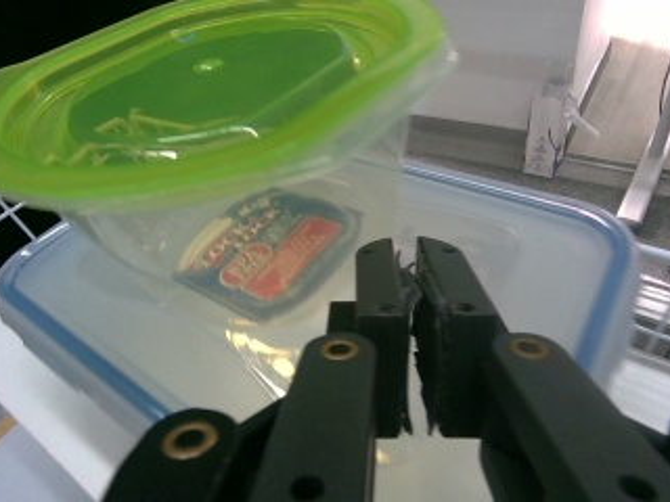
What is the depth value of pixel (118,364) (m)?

0.130

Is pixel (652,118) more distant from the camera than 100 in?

no

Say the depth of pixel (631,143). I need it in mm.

1472

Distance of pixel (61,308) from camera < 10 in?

yes

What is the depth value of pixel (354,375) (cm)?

6.6

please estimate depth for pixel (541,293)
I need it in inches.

4.7

